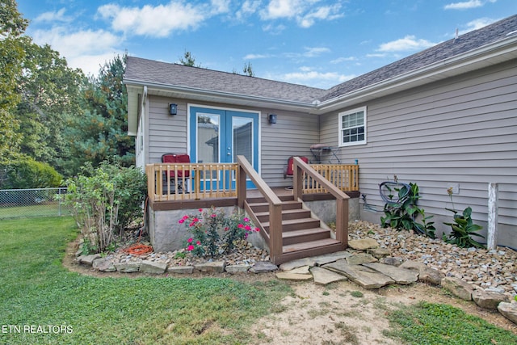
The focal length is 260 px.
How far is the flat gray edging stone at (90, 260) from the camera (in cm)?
389.8
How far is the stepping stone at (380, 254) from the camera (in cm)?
397.3
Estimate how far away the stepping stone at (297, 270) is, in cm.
339.0
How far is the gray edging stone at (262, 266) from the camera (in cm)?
347.3
